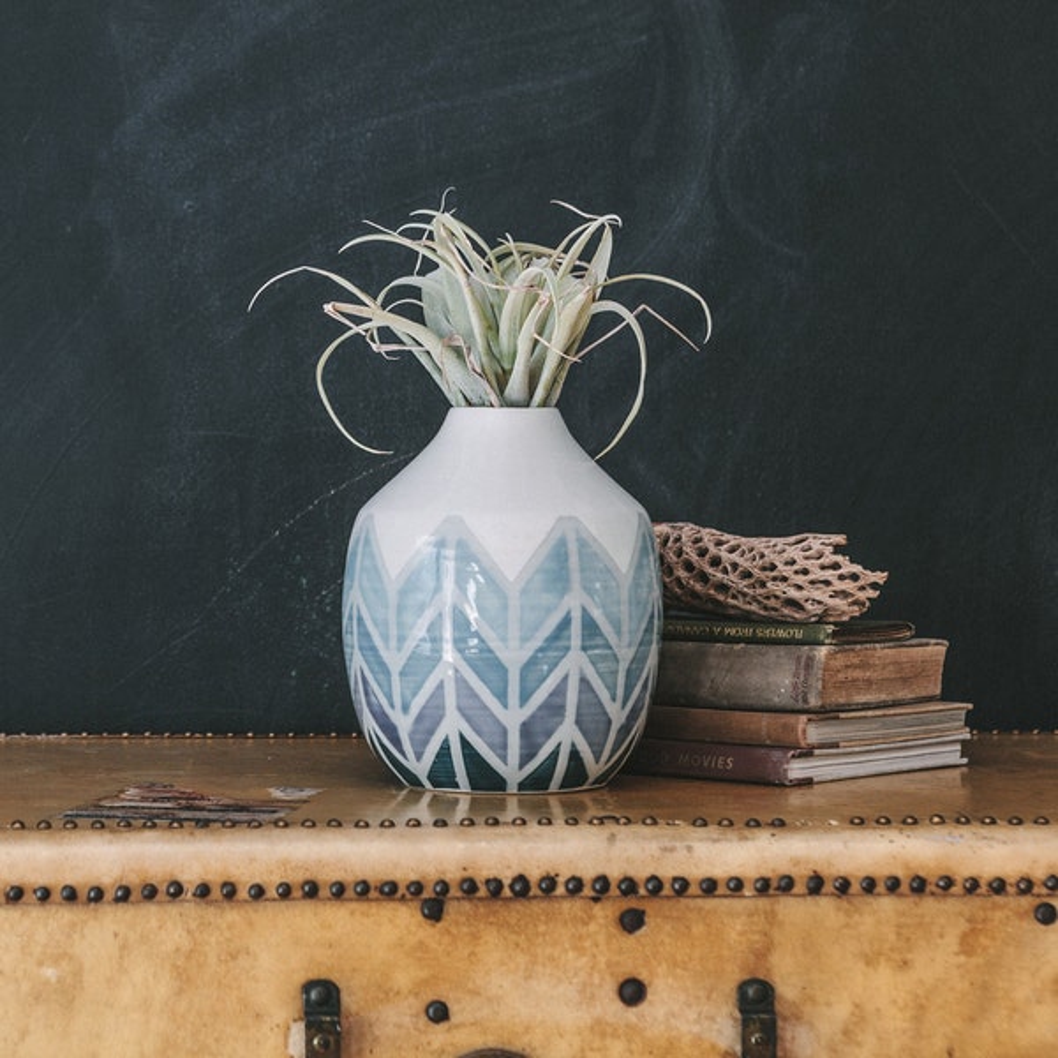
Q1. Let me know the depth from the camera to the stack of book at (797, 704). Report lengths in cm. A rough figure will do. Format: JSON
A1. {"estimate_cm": 159}

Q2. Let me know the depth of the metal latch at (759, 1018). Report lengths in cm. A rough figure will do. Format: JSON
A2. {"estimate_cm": 142}

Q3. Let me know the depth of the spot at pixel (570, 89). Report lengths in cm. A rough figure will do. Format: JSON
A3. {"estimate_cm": 191}

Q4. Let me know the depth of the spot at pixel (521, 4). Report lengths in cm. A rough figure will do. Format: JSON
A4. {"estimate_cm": 191}

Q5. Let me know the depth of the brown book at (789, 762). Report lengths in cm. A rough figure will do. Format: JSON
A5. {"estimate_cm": 157}

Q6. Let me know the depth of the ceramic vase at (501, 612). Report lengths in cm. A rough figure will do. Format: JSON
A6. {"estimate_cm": 150}

